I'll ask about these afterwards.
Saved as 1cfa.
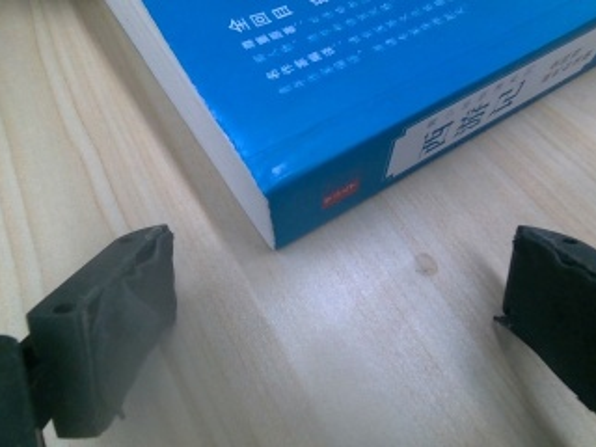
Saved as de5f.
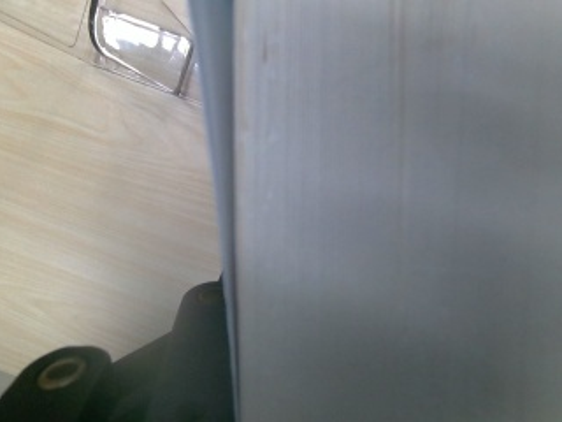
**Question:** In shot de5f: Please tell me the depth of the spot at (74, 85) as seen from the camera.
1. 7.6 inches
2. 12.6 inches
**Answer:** 2

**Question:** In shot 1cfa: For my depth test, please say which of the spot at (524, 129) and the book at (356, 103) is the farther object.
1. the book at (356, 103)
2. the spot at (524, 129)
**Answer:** 2

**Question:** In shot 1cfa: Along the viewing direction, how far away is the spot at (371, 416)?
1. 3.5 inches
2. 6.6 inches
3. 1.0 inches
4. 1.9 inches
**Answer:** 1

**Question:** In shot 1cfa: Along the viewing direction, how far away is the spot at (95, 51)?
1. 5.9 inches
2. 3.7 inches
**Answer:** 1

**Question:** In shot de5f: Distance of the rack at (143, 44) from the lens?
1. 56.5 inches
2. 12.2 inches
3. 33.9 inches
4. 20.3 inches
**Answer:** 2

